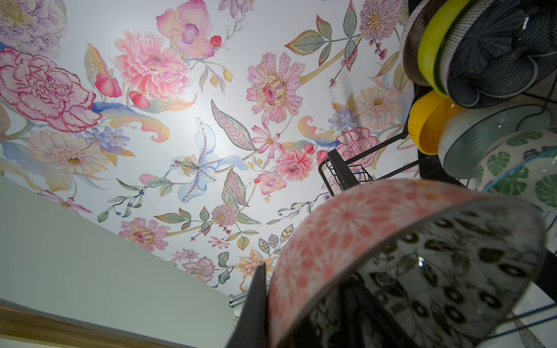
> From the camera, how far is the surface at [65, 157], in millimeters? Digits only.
465
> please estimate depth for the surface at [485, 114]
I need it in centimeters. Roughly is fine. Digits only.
23
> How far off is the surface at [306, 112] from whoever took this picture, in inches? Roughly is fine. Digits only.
20
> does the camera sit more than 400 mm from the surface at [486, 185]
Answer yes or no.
no
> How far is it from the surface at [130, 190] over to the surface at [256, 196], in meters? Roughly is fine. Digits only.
0.36
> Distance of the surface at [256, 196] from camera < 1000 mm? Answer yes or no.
yes
